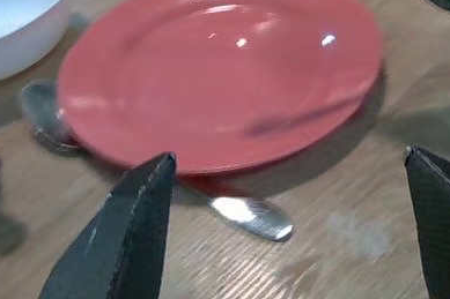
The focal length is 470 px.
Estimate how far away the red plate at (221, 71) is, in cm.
29.6
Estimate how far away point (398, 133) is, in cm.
26.1
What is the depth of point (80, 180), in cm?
26.8
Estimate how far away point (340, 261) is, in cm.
21.3
